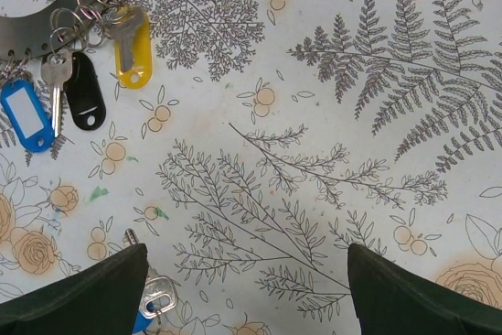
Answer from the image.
left shift needed to align gripper with the blue tag at (x=30, y=120)? yep
I'm aiming for the yellow-tagged key: left or right from here? left
From the tips of the fingers, how far forward along the approach axis is the blue tag at (x=30, y=120)? 3.9 in
What forward distance along the tool axis separates the fingertips from the yellow-tagged key? 4.6 in
